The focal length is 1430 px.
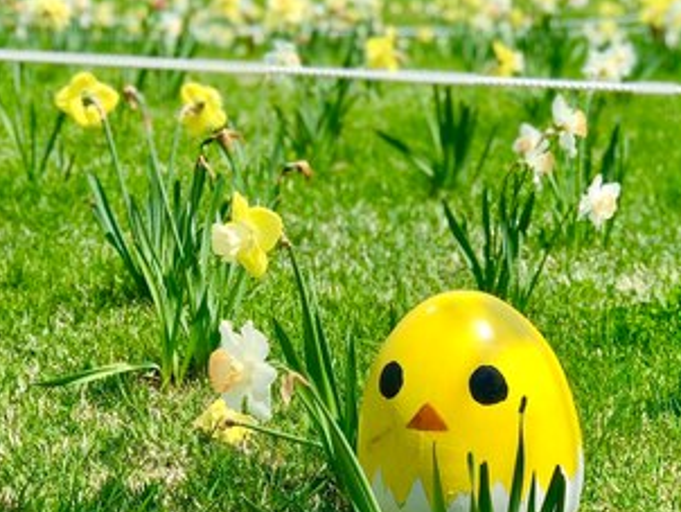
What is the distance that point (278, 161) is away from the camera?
4.99m

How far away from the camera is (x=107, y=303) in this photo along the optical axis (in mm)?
4067

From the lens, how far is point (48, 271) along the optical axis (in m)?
4.36

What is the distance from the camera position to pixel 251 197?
411 cm

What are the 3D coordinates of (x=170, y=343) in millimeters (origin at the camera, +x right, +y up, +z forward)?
(-404, -209, 3387)

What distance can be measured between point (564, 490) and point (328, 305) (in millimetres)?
1752

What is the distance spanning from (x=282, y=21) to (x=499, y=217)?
3.94m

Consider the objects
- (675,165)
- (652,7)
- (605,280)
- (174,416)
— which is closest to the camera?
(174,416)

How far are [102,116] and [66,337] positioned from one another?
0.59 meters

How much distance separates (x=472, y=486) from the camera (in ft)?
7.49

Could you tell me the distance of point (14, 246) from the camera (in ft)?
15.3

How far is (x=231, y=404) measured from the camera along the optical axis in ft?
7.78

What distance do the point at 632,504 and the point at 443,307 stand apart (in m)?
0.63

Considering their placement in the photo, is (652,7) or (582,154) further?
(652,7)

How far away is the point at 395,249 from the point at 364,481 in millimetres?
2480

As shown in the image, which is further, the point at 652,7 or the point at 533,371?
the point at 652,7

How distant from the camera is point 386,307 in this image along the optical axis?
13.3 feet

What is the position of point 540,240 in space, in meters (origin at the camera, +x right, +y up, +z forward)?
(0.61, 0.05, 4.41)

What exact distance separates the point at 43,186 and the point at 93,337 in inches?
69.5

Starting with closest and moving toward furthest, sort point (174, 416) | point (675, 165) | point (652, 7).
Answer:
1. point (174, 416)
2. point (675, 165)
3. point (652, 7)

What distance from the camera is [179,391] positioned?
11.4 ft

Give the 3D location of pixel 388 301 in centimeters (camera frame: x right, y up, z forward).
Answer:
(14, -13, 415)
